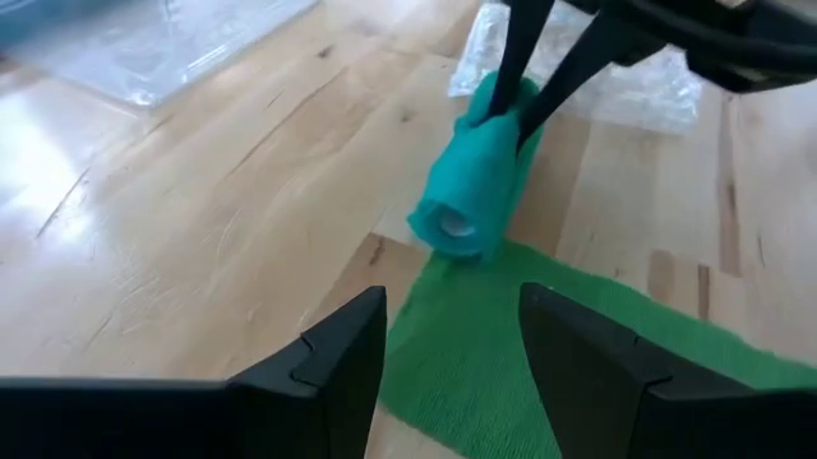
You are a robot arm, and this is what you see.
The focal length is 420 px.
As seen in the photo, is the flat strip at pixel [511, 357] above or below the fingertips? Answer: Below
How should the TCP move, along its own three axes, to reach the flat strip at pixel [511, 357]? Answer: 3.0 cm right / 4.9 cm down / 4.4 cm forward
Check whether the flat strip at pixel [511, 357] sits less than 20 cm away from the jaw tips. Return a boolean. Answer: True
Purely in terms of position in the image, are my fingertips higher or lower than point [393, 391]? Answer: Higher
